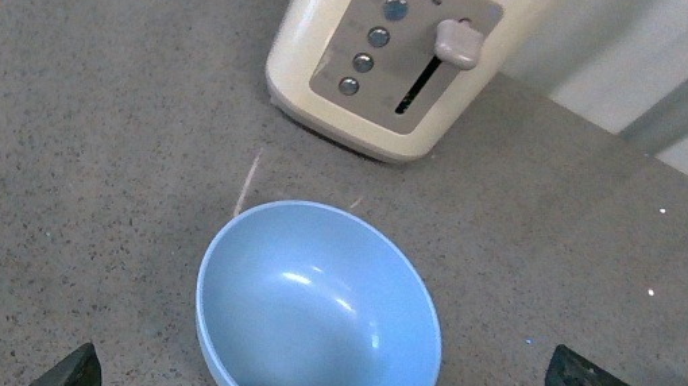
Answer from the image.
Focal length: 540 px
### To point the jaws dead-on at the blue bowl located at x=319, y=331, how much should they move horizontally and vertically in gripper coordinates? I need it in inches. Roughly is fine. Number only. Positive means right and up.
+1, -6

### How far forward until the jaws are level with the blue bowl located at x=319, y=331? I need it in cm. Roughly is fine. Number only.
19

